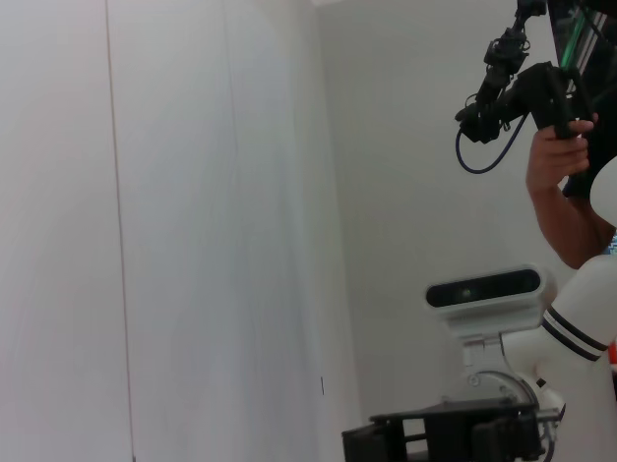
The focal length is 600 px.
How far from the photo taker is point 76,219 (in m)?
0.604

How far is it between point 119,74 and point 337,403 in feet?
3.040

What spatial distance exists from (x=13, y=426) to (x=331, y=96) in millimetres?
1369

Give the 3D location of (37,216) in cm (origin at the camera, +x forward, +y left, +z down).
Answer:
(55.4, 24.9, -1.3)

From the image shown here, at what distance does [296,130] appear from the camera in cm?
137.8

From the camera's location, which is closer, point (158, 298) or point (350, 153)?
point (158, 298)

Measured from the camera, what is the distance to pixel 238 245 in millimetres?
971

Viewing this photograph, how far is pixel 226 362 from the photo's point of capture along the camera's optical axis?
2.870 ft

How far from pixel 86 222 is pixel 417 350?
1.112 m

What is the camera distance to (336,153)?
66.31 inches

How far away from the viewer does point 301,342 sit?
120.2 cm

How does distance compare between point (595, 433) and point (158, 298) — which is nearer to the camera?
point (158, 298)

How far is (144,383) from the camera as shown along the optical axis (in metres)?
0.674

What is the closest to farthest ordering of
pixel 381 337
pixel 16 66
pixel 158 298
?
pixel 16 66
pixel 158 298
pixel 381 337

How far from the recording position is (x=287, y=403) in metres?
1.085

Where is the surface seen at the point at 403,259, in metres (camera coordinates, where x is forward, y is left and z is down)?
(1.593, -0.253, 0.077)

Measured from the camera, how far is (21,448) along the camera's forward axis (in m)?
0.497

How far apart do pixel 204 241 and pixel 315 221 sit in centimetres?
58.7

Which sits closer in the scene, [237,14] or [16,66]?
[16,66]

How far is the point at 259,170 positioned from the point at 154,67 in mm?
342

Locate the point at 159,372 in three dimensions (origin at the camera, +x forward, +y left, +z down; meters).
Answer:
(0.706, 0.175, 0.166)

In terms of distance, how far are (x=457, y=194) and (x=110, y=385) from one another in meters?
1.155

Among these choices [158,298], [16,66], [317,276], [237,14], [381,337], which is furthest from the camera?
[381,337]
